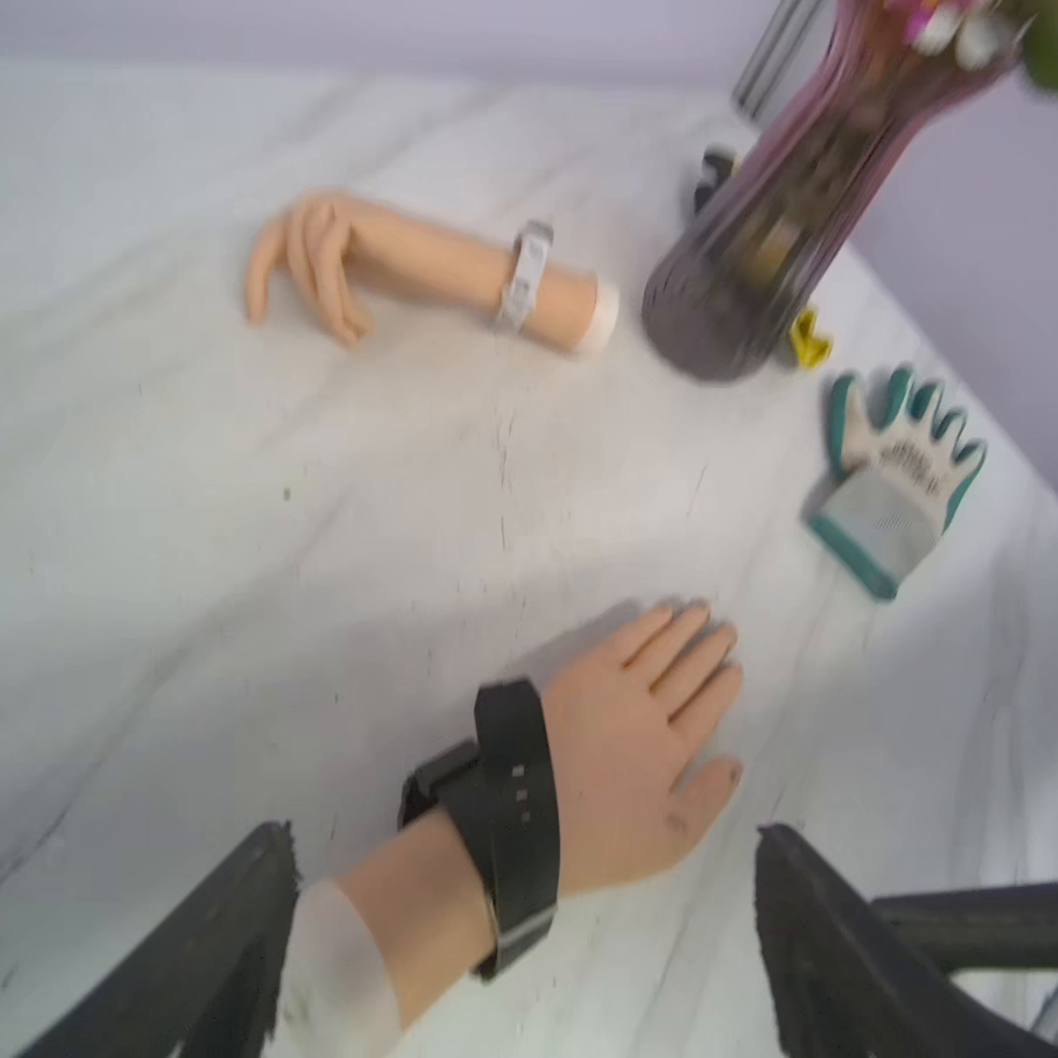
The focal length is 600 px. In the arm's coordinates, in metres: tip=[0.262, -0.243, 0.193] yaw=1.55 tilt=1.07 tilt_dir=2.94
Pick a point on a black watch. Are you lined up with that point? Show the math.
Black watch: at (488, 780)
Going straight down, the gripper lands at: (421, 892)
Offset right in the image ≈ 0.014 m
Offset up in the image ≈ 0.026 m
Image right, in the arm's axes = (cos(yaw), sin(yaw)) = (cos(1.55), sin(1.55)) = (0.021, 1.000)
Image up, in the arm's axes = (-sin(yaw), cos(yaw)) = (-1.000, 0.021)
Move = offset right × image right + offset up × image up = 0.014 × (0.021, 1.000) + 0.026 × (-1.000, 0.021) = (-0.026, 0.015) m
Target = tip + move = (0.262, -0.243) + (-0.026, 0.015) = (0.236, -0.228) m
Distance to move = √((-0.026)² + 0.015²) = 0.030 m
Lined up (within 0.02 m)? 0.030 ≥ 0.02, so no
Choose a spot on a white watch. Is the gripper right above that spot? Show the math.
White watch: at (536, 236)
Going straight down, the gripper lands at: (421, 892)
Offset right in the image ≈ 0.032 m
Offset up in the image ≈ 0.299 m
Image right, in the arm's axes = (cos(yaw), sin(yaw)) = (cos(1.55), sin(1.55)) = (0.021, 1.000)
Image up, in the arm's axes = (-sin(yaw), cos(yaw)) = (-1.000, 0.021)
Move = offset right × image right + offset up × image up = 0.032 × (0.021, 1.000) + 0.299 × (-1.000, 0.021) = (-0.298, 0.038) m
Target = tip + move = (0.262, -0.243) + (-0.298, 0.038) = (-0.036, -0.205) m
Distance to move = √((-0.298)² + 0.038²) = 0.300 m
Lined up (within 0.02 m)? 0.300 ≥ 0.02, so no
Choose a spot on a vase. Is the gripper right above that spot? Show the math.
Vase: at (730, 288)
Going straight down, the gripper lands at: (421, 892)
Offset right in the image ≈ 0.171 m
Offset up in the image ≈ 0.327 m
Image right, in the arm's axes = (cos(yaw), sin(yaw)) = (cos(1.55), sin(1.55)) = (0.021, 1.000)
Image up, in the arm's axes = (-sin(yaw), cos(yaw)) = (-1.000, 0.021)
Move = offset right × image right + offset up × image up = 0.171 × (0.021, 1.000) + 0.327 × (-1.000, 0.021) = (-0.323, 0.178) m
Target = tip + move = (0.262, -0.243) + (-0.323, 0.178) = (-0.061, -0.065) m
Distance to move = √((-0.323)² + 0.178²) = 0.369 m
Lined up (within 0.02 m)? 0.369 ≥ 0.02, so no
